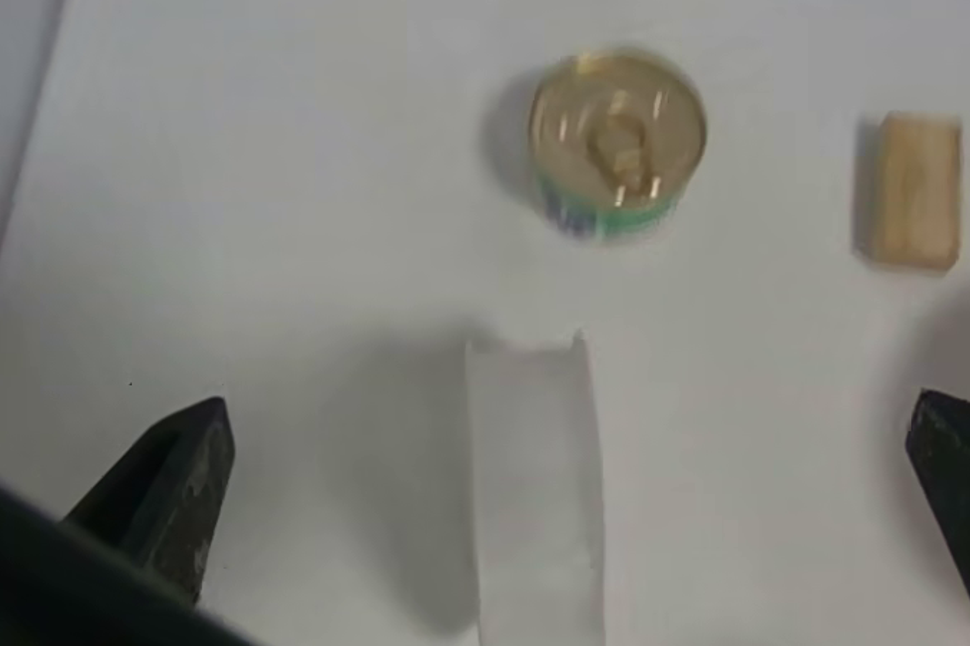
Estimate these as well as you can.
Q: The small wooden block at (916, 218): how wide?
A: roughly 3.3 centimetres
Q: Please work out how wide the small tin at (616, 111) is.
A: roughly 6.5 centimetres
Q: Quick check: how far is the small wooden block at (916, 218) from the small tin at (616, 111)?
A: roughly 12.3 centimetres
